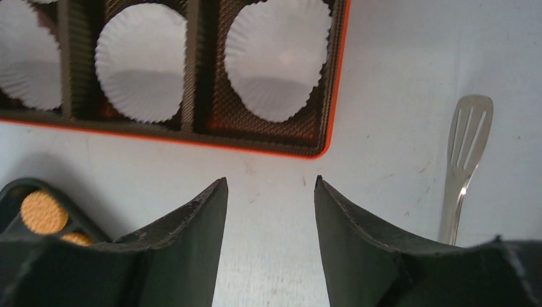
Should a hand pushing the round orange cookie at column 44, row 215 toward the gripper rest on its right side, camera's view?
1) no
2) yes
1

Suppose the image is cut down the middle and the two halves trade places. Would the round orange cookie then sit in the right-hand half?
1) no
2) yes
2

